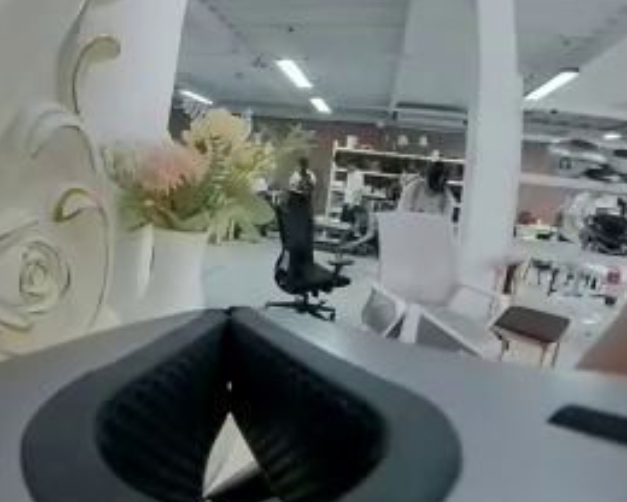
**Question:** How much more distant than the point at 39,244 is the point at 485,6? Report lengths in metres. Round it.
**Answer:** 1.6 metres.

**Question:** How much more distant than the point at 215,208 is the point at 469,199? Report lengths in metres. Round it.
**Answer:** 1.7 metres.

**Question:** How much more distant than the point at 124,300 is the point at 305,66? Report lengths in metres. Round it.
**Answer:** 3.7 metres.

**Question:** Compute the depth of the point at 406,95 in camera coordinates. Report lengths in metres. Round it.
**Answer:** 4.1 metres.

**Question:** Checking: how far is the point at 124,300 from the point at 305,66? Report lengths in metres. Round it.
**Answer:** 4.4 metres.

